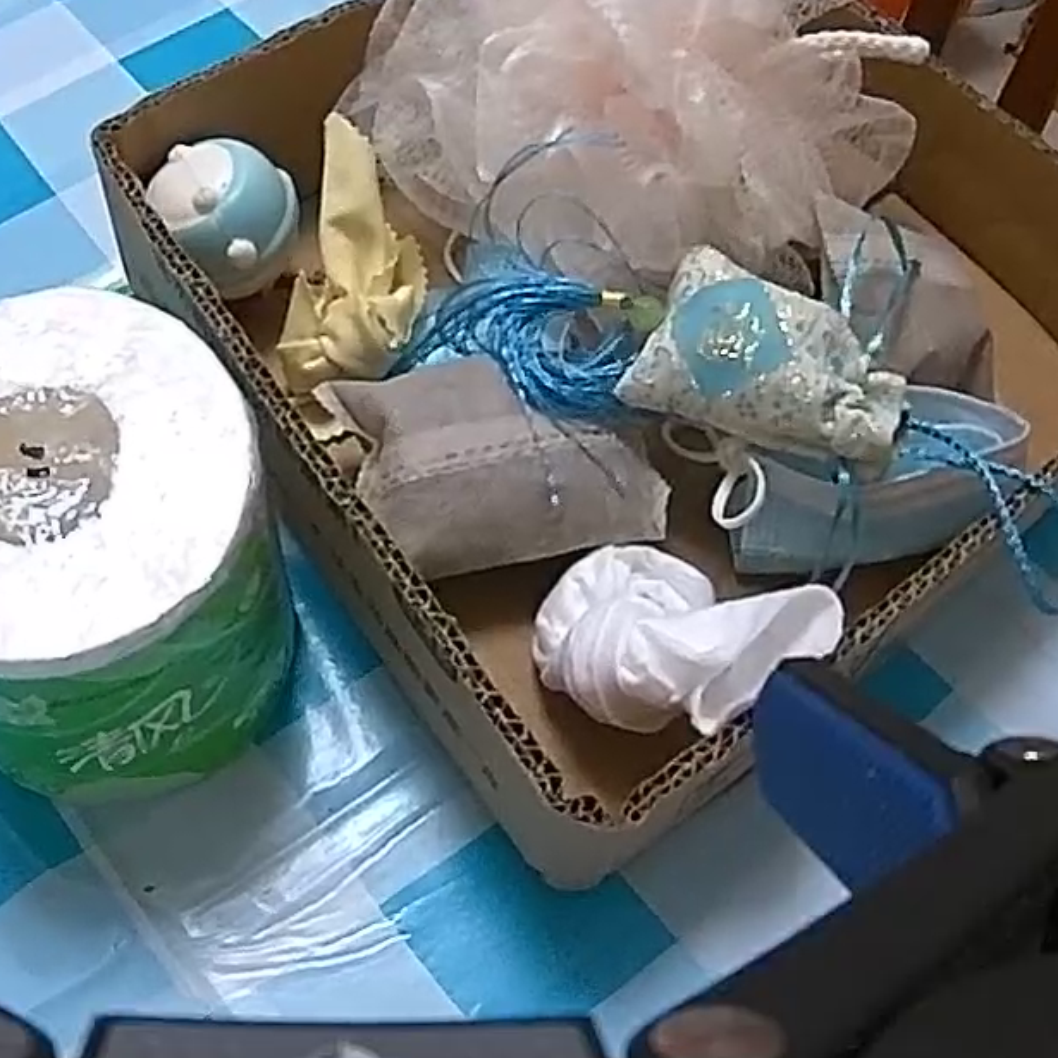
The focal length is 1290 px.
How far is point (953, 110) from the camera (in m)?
0.394
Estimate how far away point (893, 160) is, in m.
0.383
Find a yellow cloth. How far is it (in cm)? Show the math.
Pixel: (338, 274)
Edge pixels: (318, 253), (430, 278)
Size in the image = √((430 - 318)² + (278 - 253)²) = 115 px
Actual size ≈ 3.5 cm
Distance from the camera = focal length · actual size / size in the image = 1290 · 3.5 / 115 = 39.3 cm
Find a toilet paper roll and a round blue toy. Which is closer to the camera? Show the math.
Toilet paper roll: pixel (66, 532), depth ≈ 27.4 cm
Round blue toy: pixel (226, 215), depth ≈ 37.9 cm
Depths: 27.4 < 37.9
Closer to the camera: toilet paper roll
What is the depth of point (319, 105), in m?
0.423
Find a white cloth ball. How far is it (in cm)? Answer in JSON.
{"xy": [651, 627], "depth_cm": 29.8}
